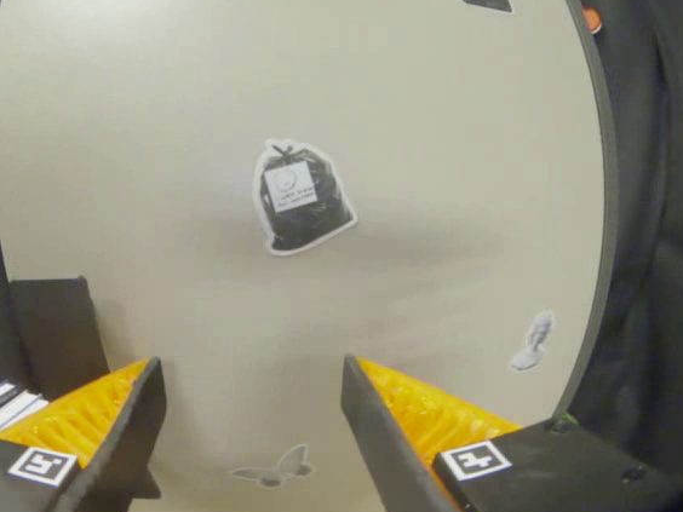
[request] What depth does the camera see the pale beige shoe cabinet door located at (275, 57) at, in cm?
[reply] 11.8 centimeters from the camera.
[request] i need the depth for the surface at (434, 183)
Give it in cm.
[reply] Estimated at 14.0 centimeters.
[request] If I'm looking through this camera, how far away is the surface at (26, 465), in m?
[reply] Depth: 0.052 meters.
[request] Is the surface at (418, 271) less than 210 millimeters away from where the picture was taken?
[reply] Yes.
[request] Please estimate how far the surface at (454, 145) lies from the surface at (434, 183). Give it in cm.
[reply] Close to 1.9 centimeters.
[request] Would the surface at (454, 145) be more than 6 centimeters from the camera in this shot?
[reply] Yes.
